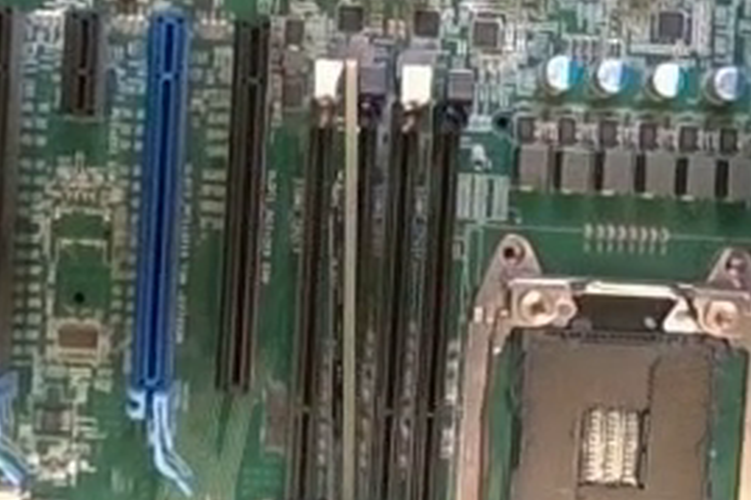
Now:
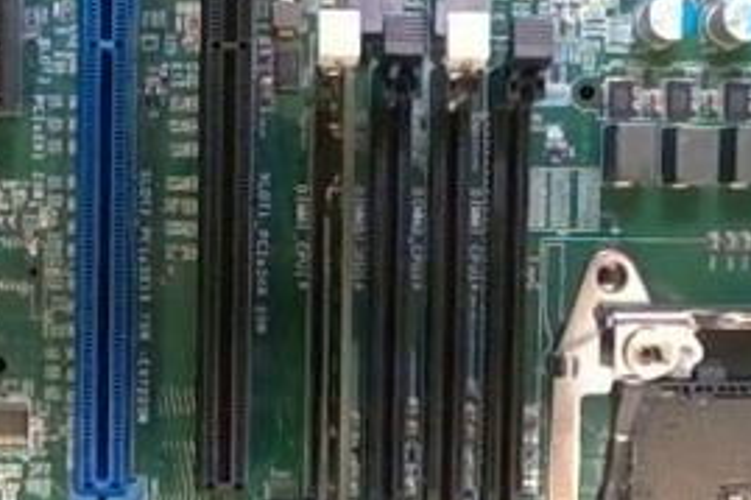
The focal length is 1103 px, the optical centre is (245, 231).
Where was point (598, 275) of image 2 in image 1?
[505, 252]
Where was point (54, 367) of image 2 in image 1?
[118, 300]
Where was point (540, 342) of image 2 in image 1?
[461, 297]
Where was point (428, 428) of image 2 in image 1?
[379, 353]
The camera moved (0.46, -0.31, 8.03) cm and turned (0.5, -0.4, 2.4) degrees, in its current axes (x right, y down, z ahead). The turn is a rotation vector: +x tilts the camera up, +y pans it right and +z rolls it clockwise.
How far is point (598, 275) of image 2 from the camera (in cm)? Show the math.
In image 1: (505, 252)
Lens distortion: small
Without the rotation = (505, 252) rotated by (-0.5, 0.4, -2.4) degrees = (514, 251)
Shift in x = 514 - 598 = -84 px
Pixels from centre = 514 - 245 = 269 px
Depth = (focal length * move right - pixels from centre * move ahead) / shift = (1103 * 0.46 - 269 * 8.03) / (-84) = (507.38 - 2160.07) / (-84) = -1652.69 / (-84) = 19.7 cm
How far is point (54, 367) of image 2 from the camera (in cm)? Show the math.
In image 1: (118, 300)
Lens distortion: small
Without the rotation = (118, 300) rotated by (-0.5, 0.4, -2.4) degrees = (129, 315)
Shift in x = 129 - 54 = 75 px
Pixels from centre = 129 - 245 = -116 px
Depth = (focal length * move right - pixels from centre * move ahead) / shift = (1103 * 0.46 - (-116) * 8.03) / 75 = (507.38 - (-931.48)) / 75 = 1438.86 / 75 = 19.2 cm
